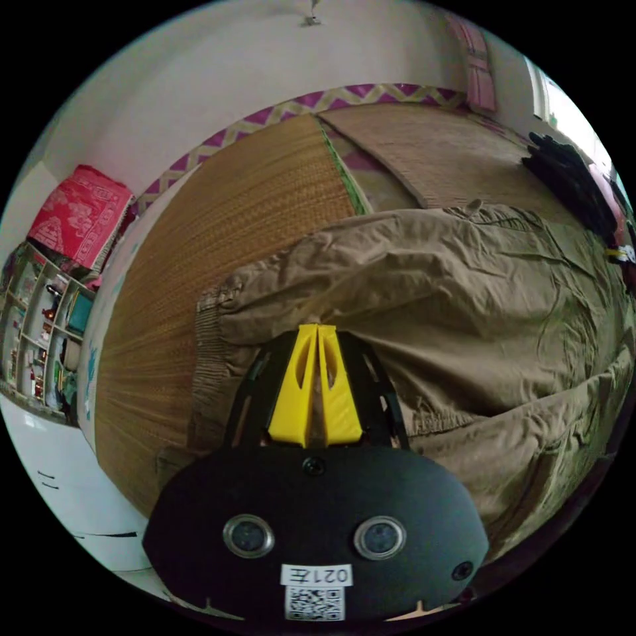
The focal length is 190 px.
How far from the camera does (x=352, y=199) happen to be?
316 mm

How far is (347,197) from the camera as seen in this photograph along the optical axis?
32.2cm
